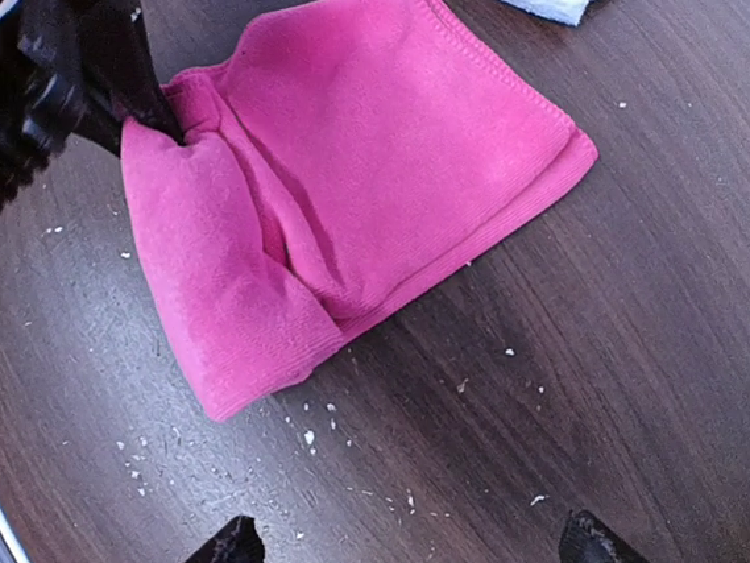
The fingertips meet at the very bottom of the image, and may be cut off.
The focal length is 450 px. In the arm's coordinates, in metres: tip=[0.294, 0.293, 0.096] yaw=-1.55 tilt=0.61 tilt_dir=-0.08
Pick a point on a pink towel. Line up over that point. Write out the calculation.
Pink towel: pixel (368, 148)
Where the gripper would land: (398, 476)
Error right in the image ≈ -0.011 m
Error up in the image ≈ 0.133 m
Image right, in the arm's axes = (cos(yaw), sin(yaw)) = (cos(-1.55), sin(-1.55)) = (0.021, -1.000)
Image up, in the arm's axes = (-sin(yaw), cos(yaw)) = (1.000, 0.021)
Move = error right · image right + error up · image up = -0.011 · (0.021, -1.000) + 0.133 · (1.000, 0.021) = (0.133, 0.014) m
Target = tip + move = (0.294, 0.293) + (0.133, 0.014) = (0.427, 0.307) m
Distance to move = √(0.133² + 0.014²) = 0.134 m
Already lined up (within 0.02 m)? 0.134 ≥ 0.02, so no
